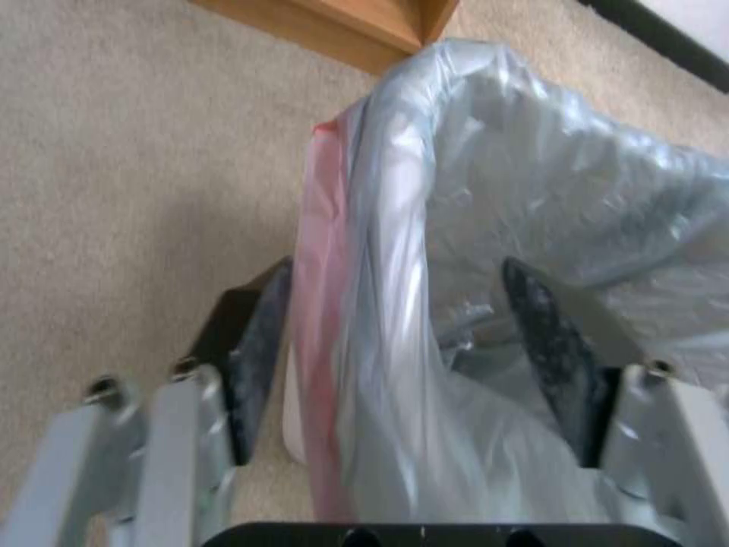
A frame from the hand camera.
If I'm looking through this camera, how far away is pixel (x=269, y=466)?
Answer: 324 millimetres or so.
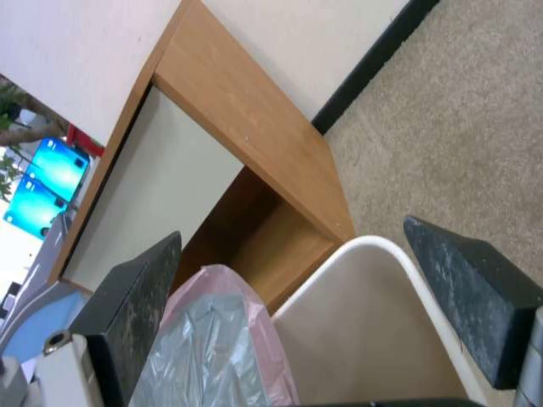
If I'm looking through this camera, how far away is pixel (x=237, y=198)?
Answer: 829 millimetres or so.
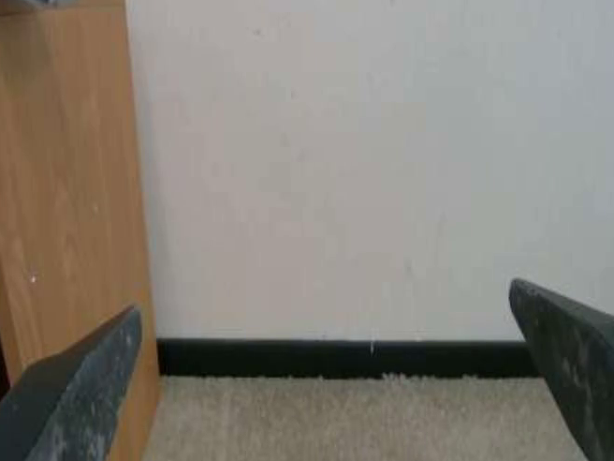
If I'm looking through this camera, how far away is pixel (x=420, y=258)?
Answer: 713 millimetres or so.
